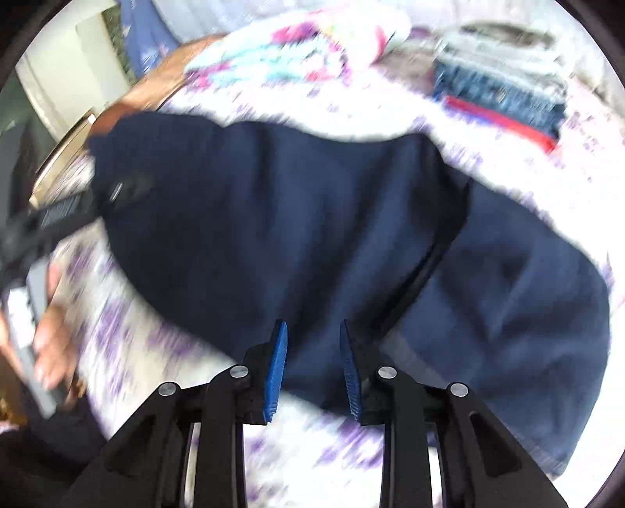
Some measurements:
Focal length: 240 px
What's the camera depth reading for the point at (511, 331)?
11.0 cm
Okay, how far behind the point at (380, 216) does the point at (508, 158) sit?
4.0 cm
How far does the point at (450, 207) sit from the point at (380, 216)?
5.8 cm
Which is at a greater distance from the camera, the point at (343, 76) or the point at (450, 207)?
The point at (343, 76)
